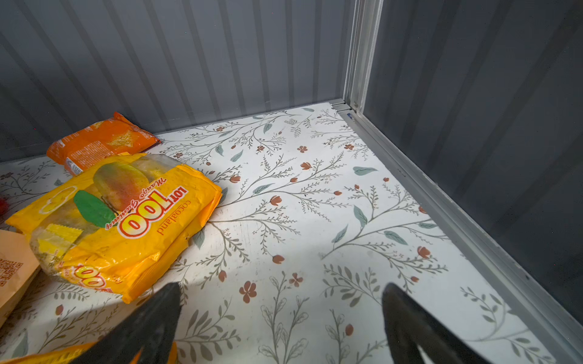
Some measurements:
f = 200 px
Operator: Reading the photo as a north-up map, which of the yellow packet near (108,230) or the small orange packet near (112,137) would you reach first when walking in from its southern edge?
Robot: the yellow packet
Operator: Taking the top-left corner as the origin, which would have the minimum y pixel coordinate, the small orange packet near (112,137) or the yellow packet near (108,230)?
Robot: the small orange packet
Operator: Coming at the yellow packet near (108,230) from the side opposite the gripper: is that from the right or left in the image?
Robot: left
